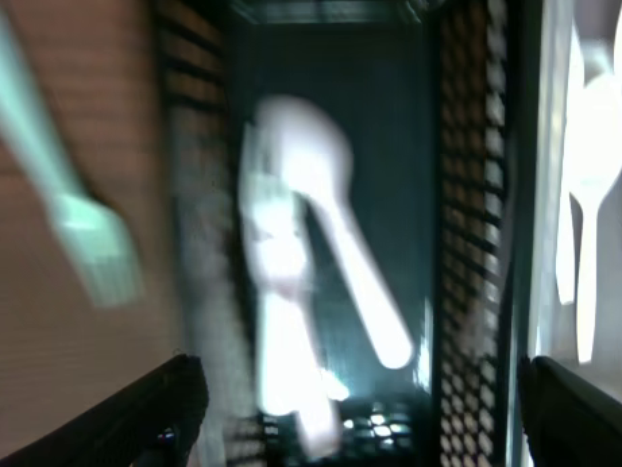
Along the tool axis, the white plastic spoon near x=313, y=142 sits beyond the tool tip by 0.141 m.
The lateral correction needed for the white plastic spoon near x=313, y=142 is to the left.
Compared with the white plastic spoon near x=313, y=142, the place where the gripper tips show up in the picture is lower.
